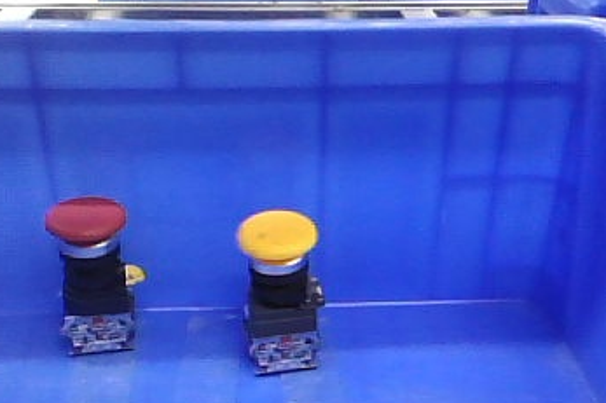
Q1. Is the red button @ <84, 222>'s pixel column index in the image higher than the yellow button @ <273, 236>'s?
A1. no

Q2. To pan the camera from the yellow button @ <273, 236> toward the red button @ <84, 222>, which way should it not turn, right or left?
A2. right

